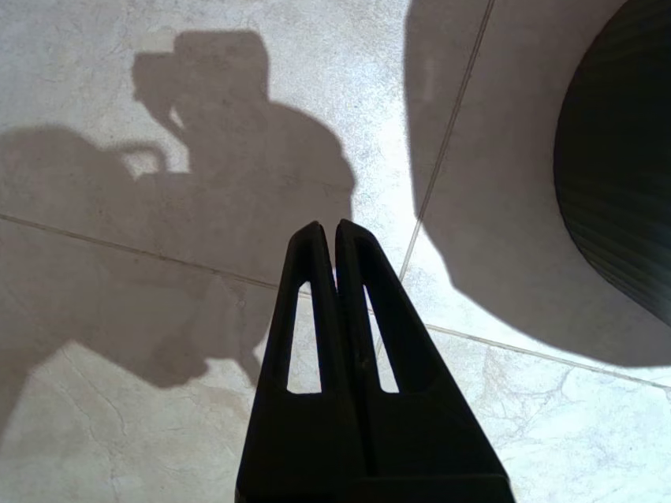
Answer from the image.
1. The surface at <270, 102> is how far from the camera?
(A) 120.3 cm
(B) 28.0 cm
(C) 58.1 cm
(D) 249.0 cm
B
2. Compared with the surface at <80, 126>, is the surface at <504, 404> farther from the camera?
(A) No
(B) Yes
B
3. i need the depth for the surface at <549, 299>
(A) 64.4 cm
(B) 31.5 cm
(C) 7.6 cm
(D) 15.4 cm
B
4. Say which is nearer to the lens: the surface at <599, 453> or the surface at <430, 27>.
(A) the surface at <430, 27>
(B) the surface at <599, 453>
A
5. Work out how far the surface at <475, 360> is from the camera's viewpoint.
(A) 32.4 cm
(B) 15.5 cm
A
